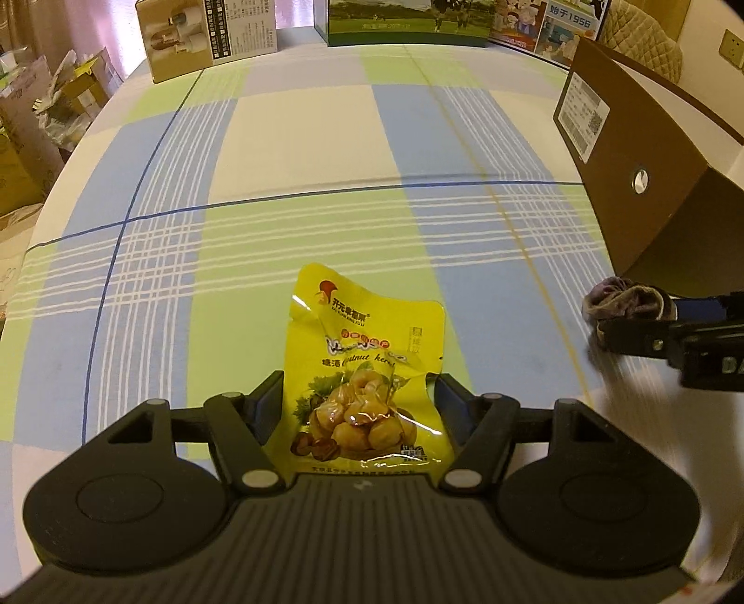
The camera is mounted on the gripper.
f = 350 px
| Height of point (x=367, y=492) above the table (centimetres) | 10.1 |
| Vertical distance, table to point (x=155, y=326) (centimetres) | 0.0 |
